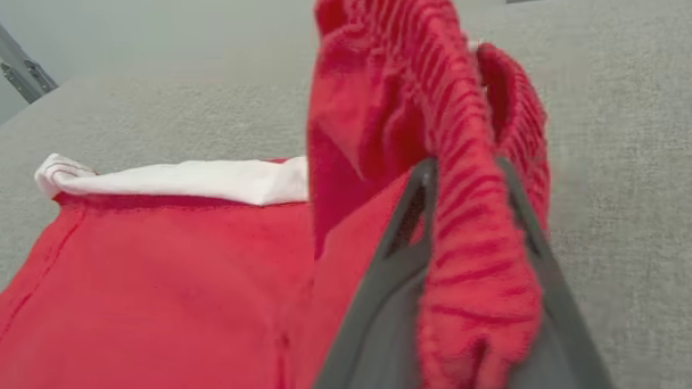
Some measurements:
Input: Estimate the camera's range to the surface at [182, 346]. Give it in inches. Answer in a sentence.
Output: The surface at [182, 346] lies at roughly 8.3 in from the camera.
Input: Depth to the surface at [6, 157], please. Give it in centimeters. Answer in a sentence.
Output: Relative to the camera, the surface at [6, 157] sits at a depth of 46.7 cm.
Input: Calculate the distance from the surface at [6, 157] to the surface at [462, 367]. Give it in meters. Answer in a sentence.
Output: The Euclidean distance from the surface at [6, 157] to the surface at [462, 367] measures 0.483 m.
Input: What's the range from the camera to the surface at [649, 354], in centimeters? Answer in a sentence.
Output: The camera sees the surface at [649, 354] at a depth of 15.0 cm.
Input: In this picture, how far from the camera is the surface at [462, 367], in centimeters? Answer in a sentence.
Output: From where the picture was taken, the surface at [462, 367] is about 6.8 cm away.
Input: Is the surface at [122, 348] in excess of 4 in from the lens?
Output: yes
